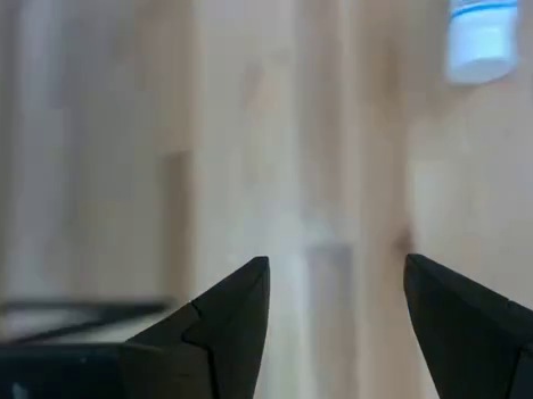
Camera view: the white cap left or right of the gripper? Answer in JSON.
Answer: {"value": "right"}
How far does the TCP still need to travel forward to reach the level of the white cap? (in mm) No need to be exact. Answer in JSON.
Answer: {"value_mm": 151}
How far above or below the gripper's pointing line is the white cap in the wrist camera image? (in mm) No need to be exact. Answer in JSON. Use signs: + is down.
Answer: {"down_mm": -79}
